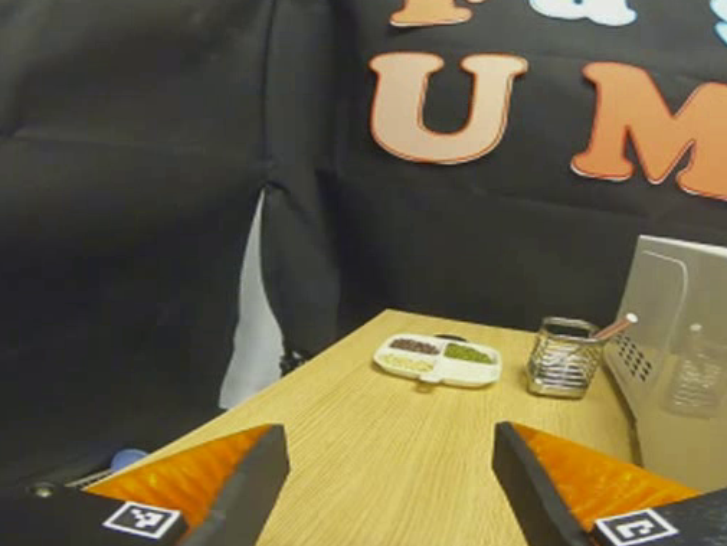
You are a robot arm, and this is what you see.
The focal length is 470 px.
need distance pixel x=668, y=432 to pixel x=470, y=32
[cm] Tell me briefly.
Roughly 90.6 centimeters in a straight line.
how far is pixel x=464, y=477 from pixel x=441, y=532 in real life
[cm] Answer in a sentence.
I get 8.2 centimeters.
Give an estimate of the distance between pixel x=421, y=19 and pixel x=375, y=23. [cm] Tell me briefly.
About 11.0 centimeters apart.
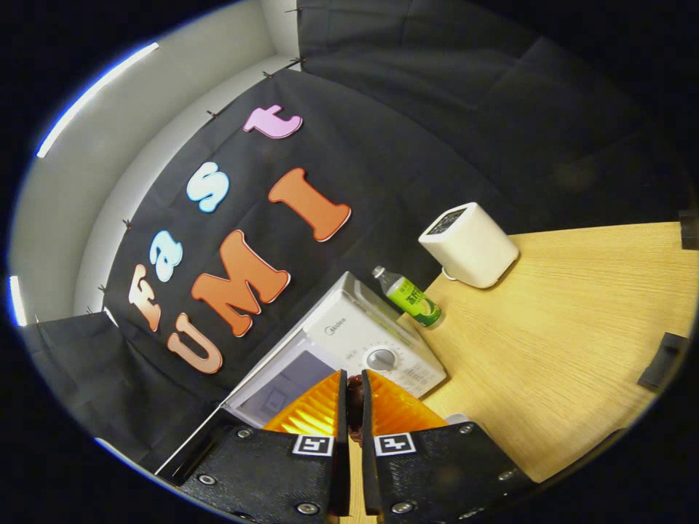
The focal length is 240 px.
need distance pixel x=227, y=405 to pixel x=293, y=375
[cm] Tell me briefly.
Roughly 25.1 centimeters in a straight line.
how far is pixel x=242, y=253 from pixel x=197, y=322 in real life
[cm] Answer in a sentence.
I get 43.1 centimeters.
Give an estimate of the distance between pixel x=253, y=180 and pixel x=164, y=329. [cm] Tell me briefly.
About 92.2 centimeters apart.
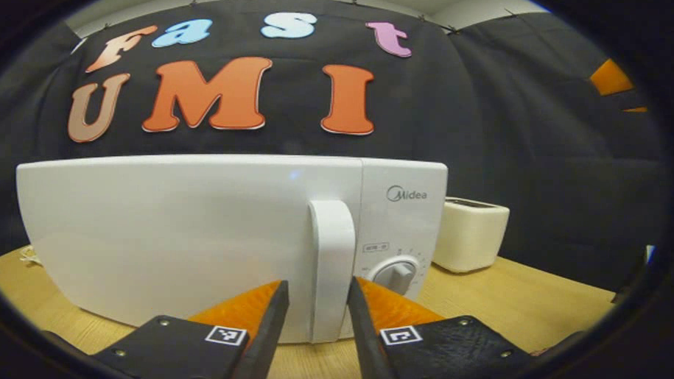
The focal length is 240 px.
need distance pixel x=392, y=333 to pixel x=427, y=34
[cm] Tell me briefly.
Roughly 115.4 centimeters in a straight line.
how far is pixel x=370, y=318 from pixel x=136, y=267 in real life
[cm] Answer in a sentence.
I get 14.8 centimeters.
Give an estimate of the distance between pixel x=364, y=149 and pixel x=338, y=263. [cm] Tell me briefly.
About 58.0 centimeters apart.
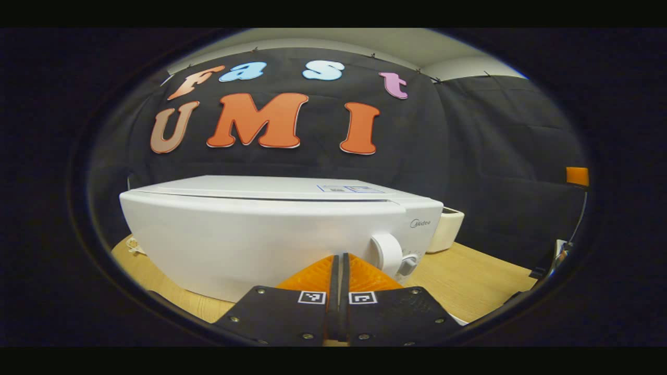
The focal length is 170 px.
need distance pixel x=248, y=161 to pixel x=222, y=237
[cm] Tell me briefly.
Roughly 49.9 centimeters in a straight line.
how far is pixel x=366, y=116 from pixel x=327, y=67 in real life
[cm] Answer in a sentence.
I get 32.4 centimeters.
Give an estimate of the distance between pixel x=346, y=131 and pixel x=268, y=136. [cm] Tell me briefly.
About 30.3 centimeters apart.
